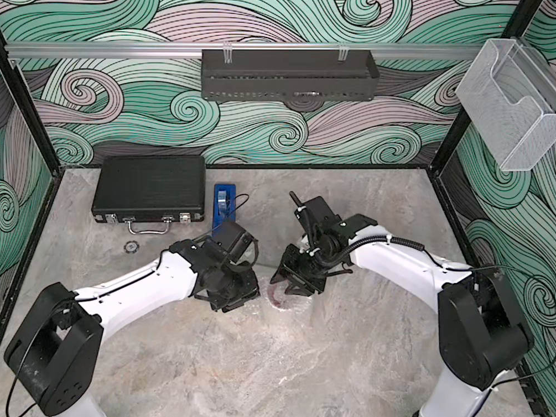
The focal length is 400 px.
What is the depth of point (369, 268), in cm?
62.4
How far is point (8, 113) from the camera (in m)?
1.036
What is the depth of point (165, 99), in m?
1.109
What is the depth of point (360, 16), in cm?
92.2
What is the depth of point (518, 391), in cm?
81.9
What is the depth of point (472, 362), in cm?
47.7
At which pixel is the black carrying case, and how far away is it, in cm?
(123, 192), 110.1 cm
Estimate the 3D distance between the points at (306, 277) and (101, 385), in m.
0.478
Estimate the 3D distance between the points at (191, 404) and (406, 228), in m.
0.708
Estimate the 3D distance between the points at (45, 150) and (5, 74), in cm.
26.2
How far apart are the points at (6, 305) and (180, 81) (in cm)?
71.6
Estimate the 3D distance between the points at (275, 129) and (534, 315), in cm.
77.1
